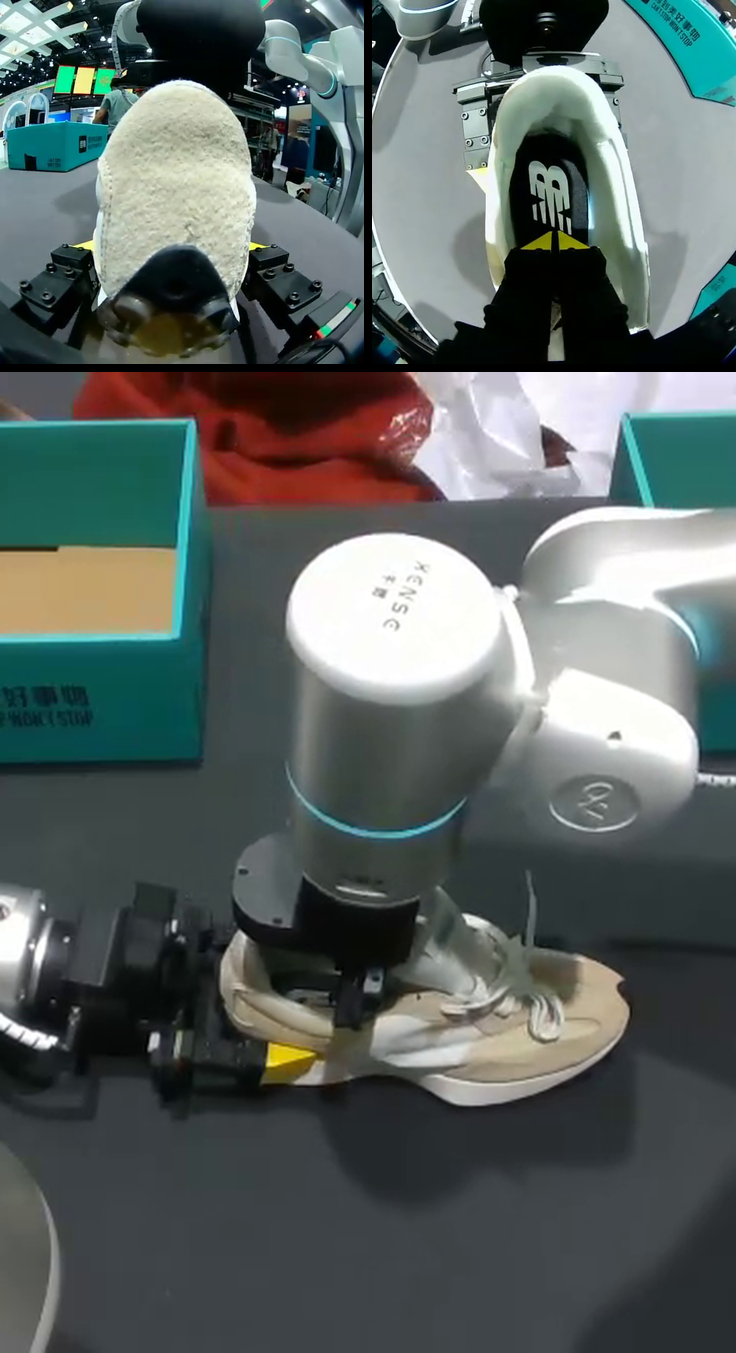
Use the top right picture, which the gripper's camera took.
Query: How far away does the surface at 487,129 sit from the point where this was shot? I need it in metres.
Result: Around 0.10 metres.
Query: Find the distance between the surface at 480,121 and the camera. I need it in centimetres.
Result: It's 10 centimetres away.
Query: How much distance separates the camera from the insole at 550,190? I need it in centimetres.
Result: About 12 centimetres.
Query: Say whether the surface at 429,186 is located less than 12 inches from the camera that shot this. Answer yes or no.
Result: yes
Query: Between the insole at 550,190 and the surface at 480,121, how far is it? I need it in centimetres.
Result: They're about 7 centimetres apart.
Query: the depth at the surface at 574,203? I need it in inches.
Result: Roughly 5 inches from the viewpoint.
